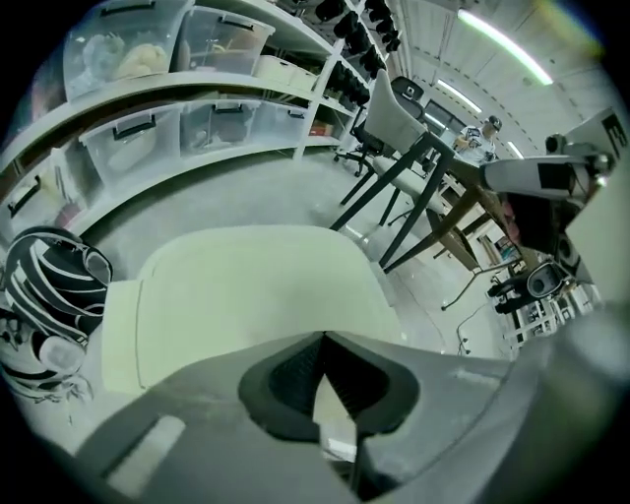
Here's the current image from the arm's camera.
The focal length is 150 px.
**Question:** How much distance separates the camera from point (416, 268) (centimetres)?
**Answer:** Roughly 95.5 cm

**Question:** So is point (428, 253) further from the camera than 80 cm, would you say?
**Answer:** Yes

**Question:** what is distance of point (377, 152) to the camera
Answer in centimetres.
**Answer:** Roughly 127.6 cm

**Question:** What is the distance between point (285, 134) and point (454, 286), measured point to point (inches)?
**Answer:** Roughly 74.4 in

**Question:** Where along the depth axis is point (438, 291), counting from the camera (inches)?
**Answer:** Roughly 35.8 in

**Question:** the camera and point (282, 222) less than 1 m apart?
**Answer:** Yes

